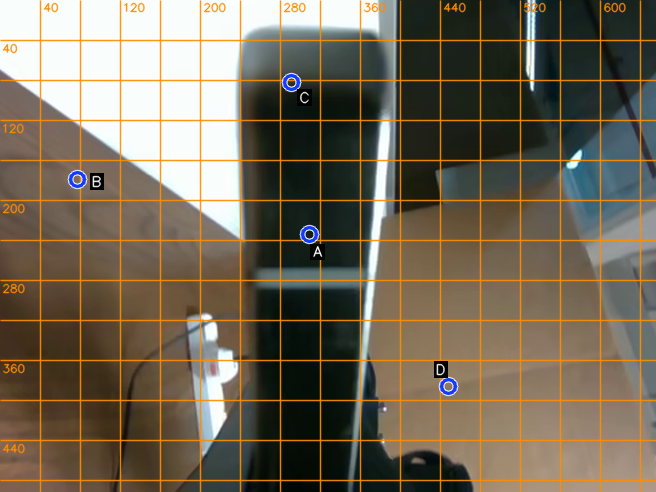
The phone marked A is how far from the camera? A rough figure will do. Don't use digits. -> forty-seven millimetres
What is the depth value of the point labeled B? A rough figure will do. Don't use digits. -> four hundred eighty-six millimetres
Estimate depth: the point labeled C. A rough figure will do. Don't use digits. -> forty-one millimetres
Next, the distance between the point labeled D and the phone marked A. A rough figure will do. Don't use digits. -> one thousand thirty-eight millimetres
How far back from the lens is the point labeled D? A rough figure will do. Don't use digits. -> nine hundred ninety-nine millimetres
